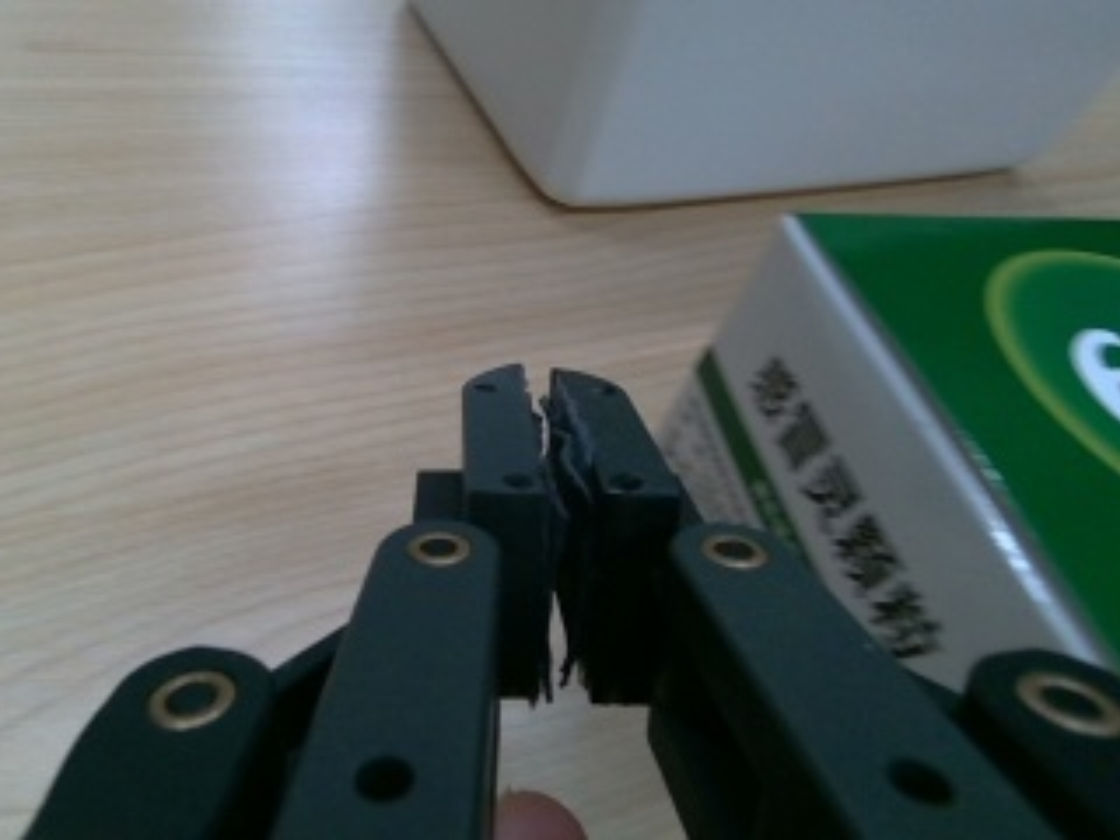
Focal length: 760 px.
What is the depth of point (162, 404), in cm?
16.6
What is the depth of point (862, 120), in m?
0.234
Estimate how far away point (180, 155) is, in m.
0.222
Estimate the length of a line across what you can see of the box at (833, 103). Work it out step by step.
Physical size: about 21.3 cm
Edges: (481, 103), (1086, 103)
Size in pixels = 1086 - 481 = 605 px
